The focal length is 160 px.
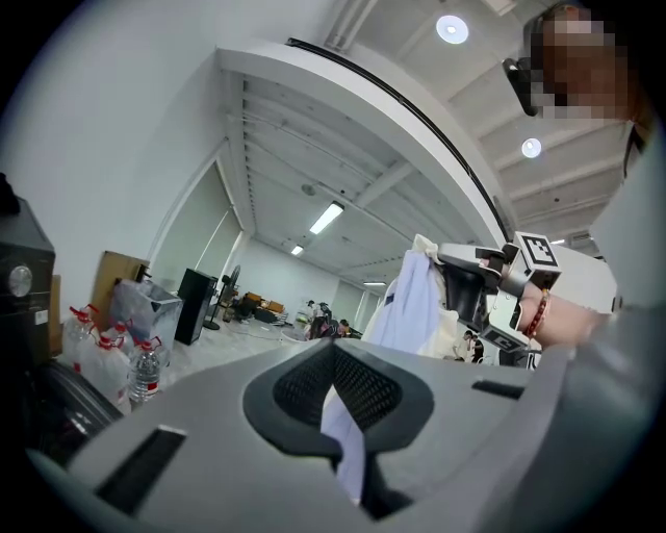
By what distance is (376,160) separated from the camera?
156.2cm

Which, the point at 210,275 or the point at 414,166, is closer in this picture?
the point at 414,166

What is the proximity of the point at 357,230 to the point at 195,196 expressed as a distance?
2.84 m

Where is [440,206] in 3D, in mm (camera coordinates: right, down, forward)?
(1479, -764, 1836)

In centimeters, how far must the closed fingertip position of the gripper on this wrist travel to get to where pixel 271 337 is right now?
425.1

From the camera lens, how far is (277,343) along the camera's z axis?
341.5cm

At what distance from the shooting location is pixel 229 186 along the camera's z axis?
95.87 inches

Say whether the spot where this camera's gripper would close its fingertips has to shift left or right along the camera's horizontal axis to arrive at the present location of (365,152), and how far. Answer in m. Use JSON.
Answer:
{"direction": "right", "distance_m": 0.358}

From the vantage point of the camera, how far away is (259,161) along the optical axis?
2.05m

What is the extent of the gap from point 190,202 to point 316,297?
475.0cm

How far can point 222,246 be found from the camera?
11.536 ft

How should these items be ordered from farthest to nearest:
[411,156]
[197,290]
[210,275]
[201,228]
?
[210,275] → [201,228] → [197,290] → [411,156]

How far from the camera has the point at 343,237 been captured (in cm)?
364.0

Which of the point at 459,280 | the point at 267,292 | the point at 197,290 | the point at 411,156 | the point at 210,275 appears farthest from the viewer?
the point at 267,292

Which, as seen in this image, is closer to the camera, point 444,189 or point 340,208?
point 444,189

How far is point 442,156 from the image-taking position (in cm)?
112.1

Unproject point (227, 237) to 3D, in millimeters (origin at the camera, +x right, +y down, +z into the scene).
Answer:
(-2748, -646, 3653)

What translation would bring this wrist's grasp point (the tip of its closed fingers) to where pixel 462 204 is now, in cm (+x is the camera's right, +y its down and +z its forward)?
(138.5, -67.5, 123.5)

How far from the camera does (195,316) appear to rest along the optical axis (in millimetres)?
1695

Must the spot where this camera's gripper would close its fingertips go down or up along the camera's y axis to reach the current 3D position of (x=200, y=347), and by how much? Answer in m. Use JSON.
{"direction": "down", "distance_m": 1.182}

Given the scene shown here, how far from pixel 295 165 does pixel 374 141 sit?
115.1 cm

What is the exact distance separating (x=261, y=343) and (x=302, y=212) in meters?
2.96

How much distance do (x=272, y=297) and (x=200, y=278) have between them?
138.75 inches

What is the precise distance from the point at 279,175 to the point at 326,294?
4404 mm

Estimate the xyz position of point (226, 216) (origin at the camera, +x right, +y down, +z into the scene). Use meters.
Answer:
(-2.337, -1.027, 3.015)

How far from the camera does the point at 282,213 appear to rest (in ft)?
11.45

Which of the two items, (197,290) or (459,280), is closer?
(459,280)
